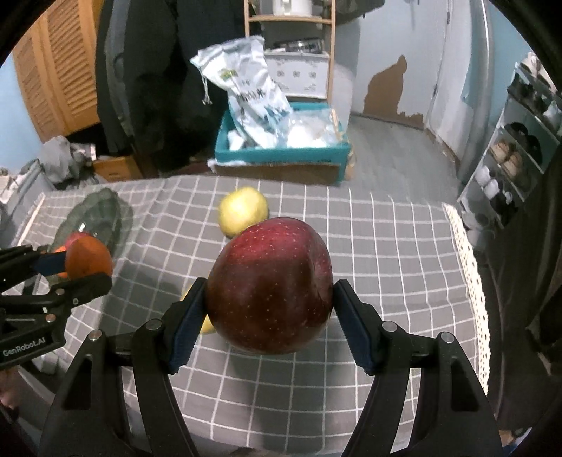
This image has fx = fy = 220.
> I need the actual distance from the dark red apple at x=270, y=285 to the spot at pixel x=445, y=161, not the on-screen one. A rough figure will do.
Roughly 168 cm in a straight line.
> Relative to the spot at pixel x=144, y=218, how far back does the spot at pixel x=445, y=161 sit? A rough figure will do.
77 cm behind.
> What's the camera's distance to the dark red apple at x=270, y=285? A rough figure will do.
8 cm or so.
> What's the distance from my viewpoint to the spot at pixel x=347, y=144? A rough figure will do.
Somewhere near 50 cm.
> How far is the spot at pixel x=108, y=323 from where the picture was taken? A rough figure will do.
Close to 22 cm.
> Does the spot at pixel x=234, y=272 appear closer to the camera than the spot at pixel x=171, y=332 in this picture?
no
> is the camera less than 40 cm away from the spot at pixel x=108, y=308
yes
